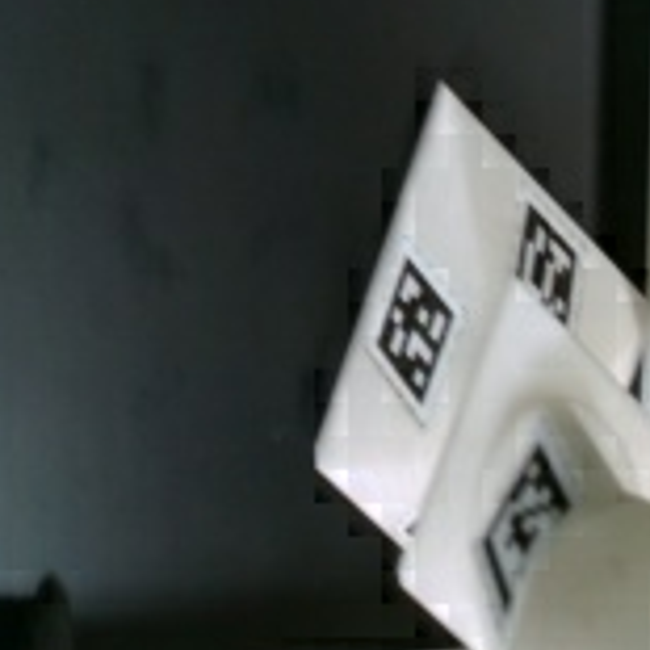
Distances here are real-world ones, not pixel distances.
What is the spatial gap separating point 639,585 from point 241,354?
148 mm

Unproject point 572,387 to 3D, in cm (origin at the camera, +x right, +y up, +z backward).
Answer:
(6.4, -0.9, -17.3)

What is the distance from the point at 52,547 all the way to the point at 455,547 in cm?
15.0

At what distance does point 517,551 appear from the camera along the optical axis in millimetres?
152

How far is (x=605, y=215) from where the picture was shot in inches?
9.10

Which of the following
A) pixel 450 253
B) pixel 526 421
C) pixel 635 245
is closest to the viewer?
pixel 526 421

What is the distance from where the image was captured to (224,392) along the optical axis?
235mm

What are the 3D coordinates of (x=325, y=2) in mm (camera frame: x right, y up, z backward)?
(0, 59, -214)

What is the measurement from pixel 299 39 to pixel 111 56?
6.1cm

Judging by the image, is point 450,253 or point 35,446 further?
point 35,446

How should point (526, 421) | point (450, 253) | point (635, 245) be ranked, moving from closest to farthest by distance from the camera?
point (526, 421)
point (450, 253)
point (635, 245)

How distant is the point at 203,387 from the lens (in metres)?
0.234

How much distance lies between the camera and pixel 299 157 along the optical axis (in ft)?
0.730

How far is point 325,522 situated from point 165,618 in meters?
0.063

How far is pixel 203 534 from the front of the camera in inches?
9.59

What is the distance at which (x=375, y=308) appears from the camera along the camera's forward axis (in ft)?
0.728

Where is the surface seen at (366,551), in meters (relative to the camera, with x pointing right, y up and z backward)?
(0.016, -0.047, -0.248)

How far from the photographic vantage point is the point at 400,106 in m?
0.221

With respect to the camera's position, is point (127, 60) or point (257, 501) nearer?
point (127, 60)

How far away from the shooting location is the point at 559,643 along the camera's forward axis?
0.115 metres

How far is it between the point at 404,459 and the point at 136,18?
0.390ft

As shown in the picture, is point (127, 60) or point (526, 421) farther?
point (127, 60)

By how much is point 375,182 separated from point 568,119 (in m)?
0.066
